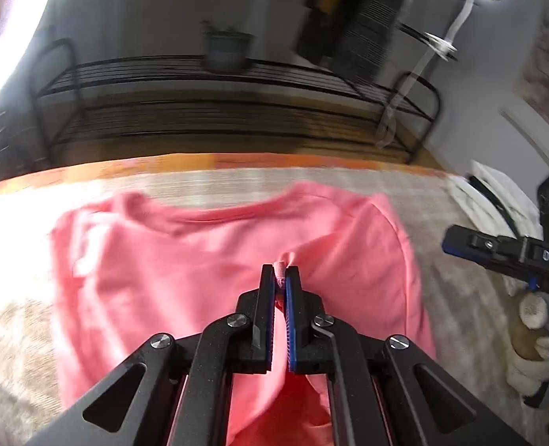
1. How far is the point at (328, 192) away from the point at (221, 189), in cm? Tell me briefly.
I'd say 9.0 centimeters.
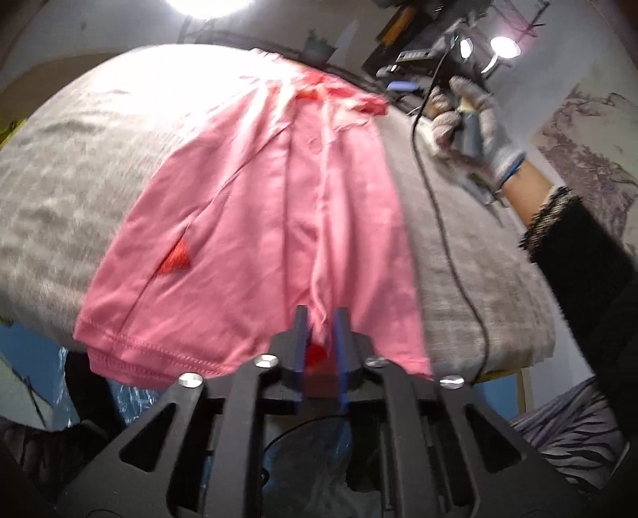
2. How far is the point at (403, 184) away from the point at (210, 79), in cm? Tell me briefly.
I'd say 33.0 centimeters.
